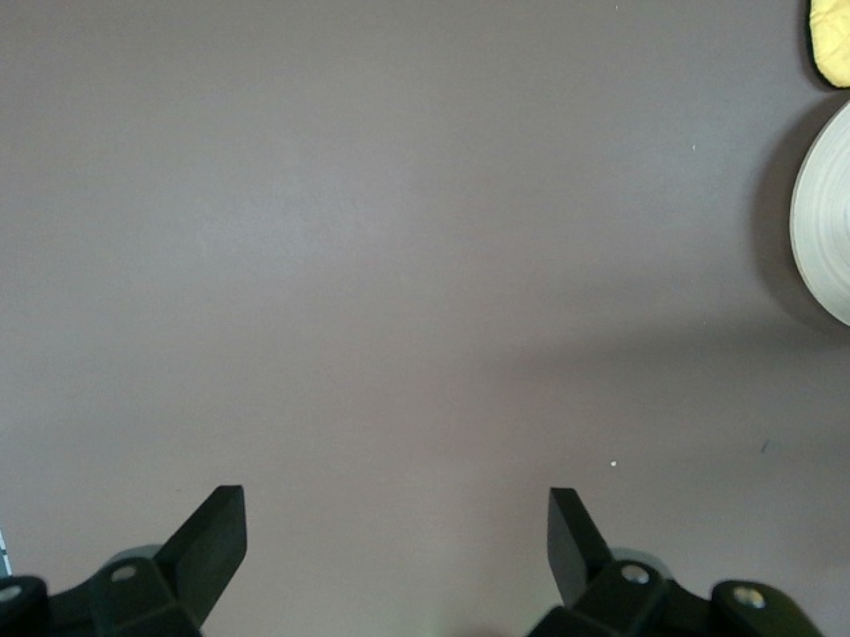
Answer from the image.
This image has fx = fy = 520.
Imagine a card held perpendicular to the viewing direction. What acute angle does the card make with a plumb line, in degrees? About 81 deg
